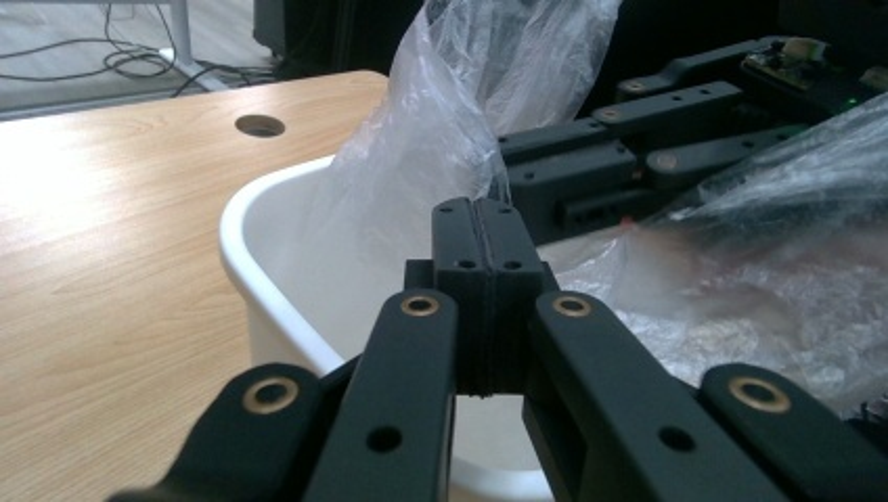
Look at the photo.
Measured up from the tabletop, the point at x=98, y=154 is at 0.0 centimeters.
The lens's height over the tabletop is 24.1 centimeters.
